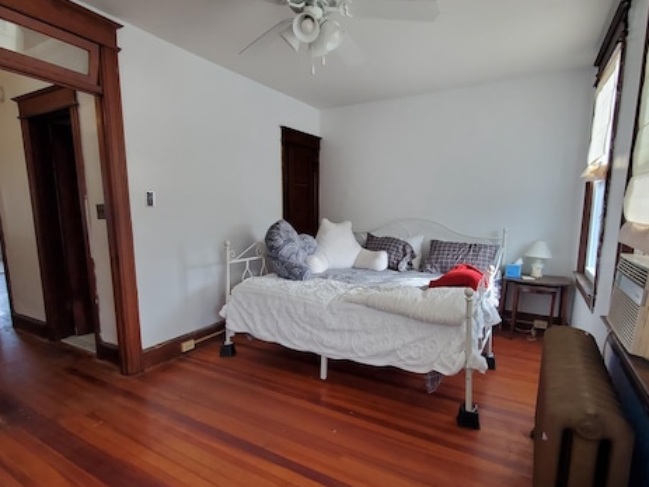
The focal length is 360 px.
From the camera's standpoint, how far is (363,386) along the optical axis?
244cm

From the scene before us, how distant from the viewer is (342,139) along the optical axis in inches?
178

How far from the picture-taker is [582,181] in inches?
129

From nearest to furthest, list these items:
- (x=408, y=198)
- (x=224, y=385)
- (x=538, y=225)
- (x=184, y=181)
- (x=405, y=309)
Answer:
(x=405, y=309) → (x=224, y=385) → (x=184, y=181) → (x=538, y=225) → (x=408, y=198)

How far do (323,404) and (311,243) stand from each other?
151 cm

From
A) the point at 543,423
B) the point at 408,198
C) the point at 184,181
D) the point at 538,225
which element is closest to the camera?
the point at 543,423

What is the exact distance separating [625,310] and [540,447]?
62cm

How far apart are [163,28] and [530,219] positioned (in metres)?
3.54

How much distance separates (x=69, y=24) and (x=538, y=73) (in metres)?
3.72

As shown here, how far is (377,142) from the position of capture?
427 centimetres

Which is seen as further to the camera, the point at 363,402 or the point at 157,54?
the point at 157,54

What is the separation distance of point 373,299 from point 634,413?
4.25ft

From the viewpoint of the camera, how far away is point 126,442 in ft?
6.08

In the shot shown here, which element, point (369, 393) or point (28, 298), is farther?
point (28, 298)

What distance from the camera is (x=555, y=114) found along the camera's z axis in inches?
133

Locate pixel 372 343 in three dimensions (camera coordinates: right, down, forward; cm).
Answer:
(31, 65, 224)

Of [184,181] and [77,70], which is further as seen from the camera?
[184,181]

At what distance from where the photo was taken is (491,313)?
240cm

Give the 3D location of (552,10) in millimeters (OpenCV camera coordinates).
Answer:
(1418, -1431, 2270)

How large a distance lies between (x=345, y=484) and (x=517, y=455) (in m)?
0.90

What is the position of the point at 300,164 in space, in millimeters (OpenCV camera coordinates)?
(-289, -943, 4423)

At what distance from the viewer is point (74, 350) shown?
3.04 m

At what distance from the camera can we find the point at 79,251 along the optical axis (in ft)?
10.9
